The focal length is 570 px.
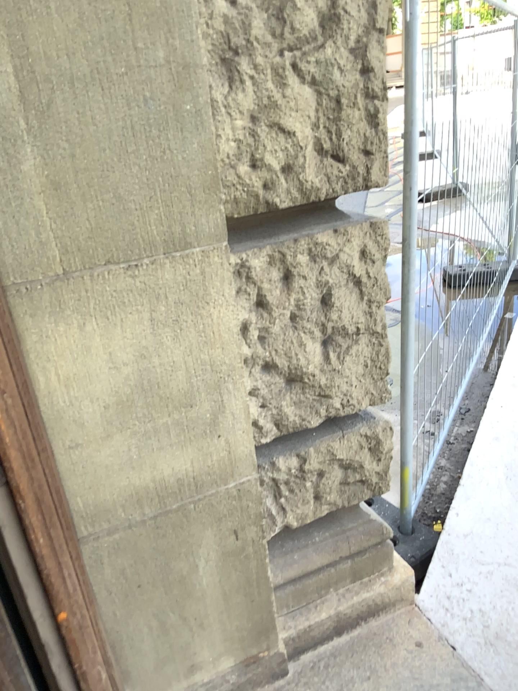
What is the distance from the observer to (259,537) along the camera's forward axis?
1286 millimetres

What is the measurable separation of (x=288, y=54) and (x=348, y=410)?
771mm

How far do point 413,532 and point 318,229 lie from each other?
1405 mm

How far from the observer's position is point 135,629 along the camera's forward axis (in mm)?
1220

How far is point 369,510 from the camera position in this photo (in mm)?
1623

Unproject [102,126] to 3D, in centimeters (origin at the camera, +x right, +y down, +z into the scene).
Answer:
(-24, -33, 87)

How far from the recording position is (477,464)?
2.25 metres

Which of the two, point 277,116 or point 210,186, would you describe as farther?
point 277,116

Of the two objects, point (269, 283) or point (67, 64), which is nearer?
point (67, 64)

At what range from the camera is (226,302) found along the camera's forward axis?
106 centimetres

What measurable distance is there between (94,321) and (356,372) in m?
0.63

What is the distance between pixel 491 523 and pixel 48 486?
1597 mm

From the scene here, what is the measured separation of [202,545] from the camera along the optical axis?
1222mm

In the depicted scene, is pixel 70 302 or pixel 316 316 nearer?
pixel 70 302

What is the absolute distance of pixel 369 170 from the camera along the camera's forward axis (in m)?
1.17

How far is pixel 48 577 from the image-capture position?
863 mm

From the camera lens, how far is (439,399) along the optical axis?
10.5ft

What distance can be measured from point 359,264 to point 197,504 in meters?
0.61

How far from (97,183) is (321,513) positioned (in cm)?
96

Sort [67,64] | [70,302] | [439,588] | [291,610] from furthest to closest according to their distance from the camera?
[439,588] → [291,610] → [70,302] → [67,64]

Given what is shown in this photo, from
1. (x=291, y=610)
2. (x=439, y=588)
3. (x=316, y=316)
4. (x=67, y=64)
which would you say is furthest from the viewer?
(x=439, y=588)

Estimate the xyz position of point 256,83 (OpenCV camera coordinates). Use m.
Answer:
(-0.01, -0.45, 1.00)

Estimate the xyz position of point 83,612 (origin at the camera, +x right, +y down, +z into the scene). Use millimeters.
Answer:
(-286, 437, 926)
